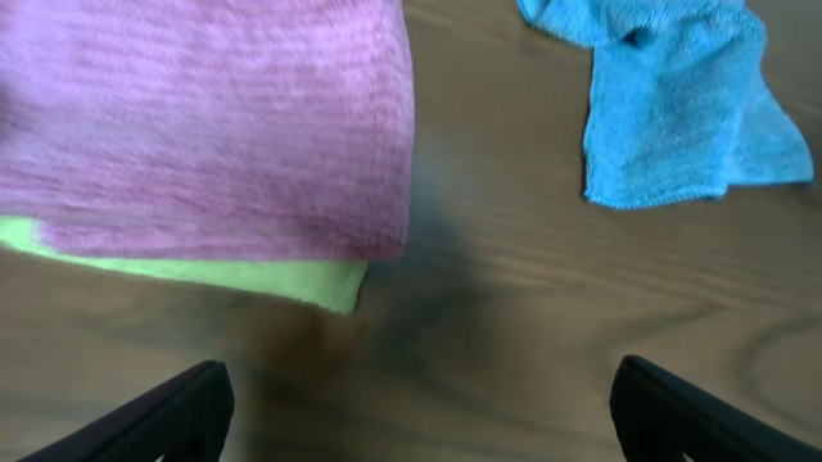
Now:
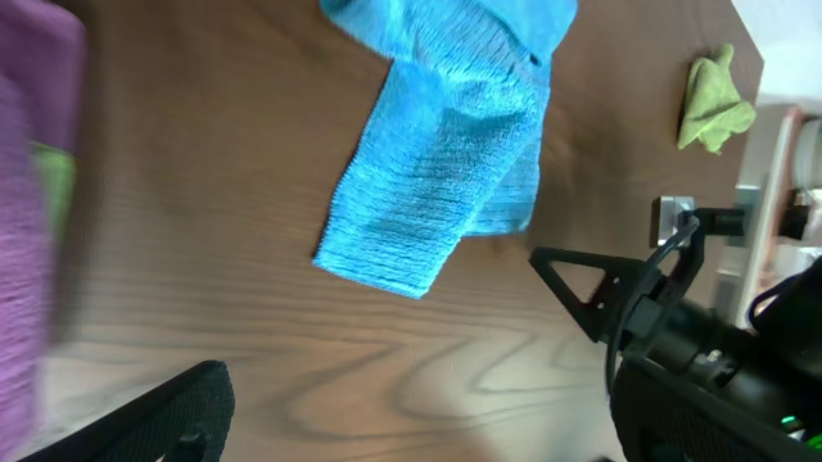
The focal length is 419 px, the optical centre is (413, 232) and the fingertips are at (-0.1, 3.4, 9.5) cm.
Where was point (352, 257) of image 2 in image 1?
[623, 189]
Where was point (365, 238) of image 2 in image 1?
[628, 172]
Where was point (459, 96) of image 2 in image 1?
[664, 62]
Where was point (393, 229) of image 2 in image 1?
[655, 153]
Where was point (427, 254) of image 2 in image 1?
[705, 152]
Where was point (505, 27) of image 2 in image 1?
out of view
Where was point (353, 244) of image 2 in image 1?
[619, 180]
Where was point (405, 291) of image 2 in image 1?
[699, 192]
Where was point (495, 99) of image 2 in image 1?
[703, 39]
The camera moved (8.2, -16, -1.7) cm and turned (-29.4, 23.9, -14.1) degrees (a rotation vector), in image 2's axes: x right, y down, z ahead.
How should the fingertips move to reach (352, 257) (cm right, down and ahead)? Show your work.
In image 1: (623, 189)
Lens distortion: small
Corrected for the turn = (623, 189) rotated by (29.4, -23.9, 14.1) degrees = (480, -4)
Disparity in y = -4 − 257 = -261 px
Pixels from centre = -4 − 232 = -236 px
Depth = (focal length × move down − pixels from centre × move ahead) / disparity = (419 × (-16) − (-236) × (-1.7)) / (-261) = (-6704 − 401.2) / (-261) = -7105.2 / (-261) = 27.2 cm
Right of the camera = (x − centre x) × depth / focal length = (352 − 413) × 27.2 / 419 = -4.0 cm
Down from the camera = (y − centre y) × depth / focal length = (257 − 232) × 27.2 / 419 = 1.6 cm
From the fingertips = (right, down, depth) − fingertips = (-4.0, 1.6, 27.2) − (-0.1, 3.4, 9.5) = (-3.9, -1.8, 17.7) cm
Between the fingers? no
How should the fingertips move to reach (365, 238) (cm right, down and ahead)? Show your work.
In image 1: (628, 172)
Lens distortion: small
Corrected for the turn = (628, 172) rotated by (29.4, -23.9, 14.1) degrees = (492, -21)
Disparity in y = -21 − 238 = -259 px
Pixels from centre = -21 − 232 = -253 px
Depth = (focal length × move down − pixels from centre × move ahead) / disparity = (419 × (-16) − (-253) × (-1.7)) / (-259) = (-6704 − 430.1) / (-259) = -7134.1 / (-259) = 27.5 cm
Right of the camera = (x − centre x) × depth / focal length = (365 − 413) × 27.5 / 419 = -3.2 cm
Down from the camera = (y − centre y) × depth / focal length = (238 − 232) × 27.5 / 419 = 0.4 cm
From the fingertips = (right, down, depth) − fingertips = (-3.2, 0.4, 27.5) − (-0.1, 3.4, 9.5) = (-3.1, -3.0, 18.0) cm
Between the fingers? no
